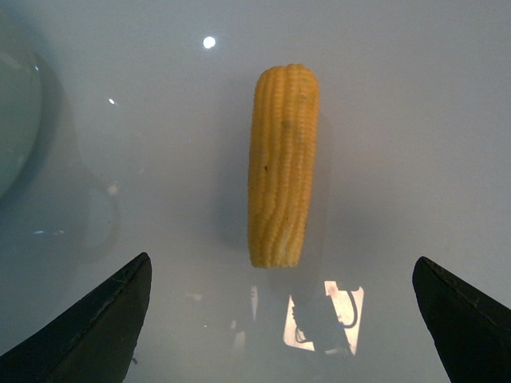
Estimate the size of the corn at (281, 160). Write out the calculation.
Physical size ~ 13.8 cm
Edges: (273, 266), (289, 65)
Size in pixels = sqrt((289 - 273)**2 + (266 - 65)**2) = 202 px
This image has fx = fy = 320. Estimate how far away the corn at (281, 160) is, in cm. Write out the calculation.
Depth = focal length * physical size / size in pixels = 320 * 13.8 / 202 = 21.9 cm
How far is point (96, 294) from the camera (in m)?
0.077
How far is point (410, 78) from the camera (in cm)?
27.4
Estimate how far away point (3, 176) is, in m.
0.278
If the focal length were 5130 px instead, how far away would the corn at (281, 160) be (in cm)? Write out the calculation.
Depth = focal length * physical size / size in pixels = 5130 * 13.8 / 202 = 350.5 cm
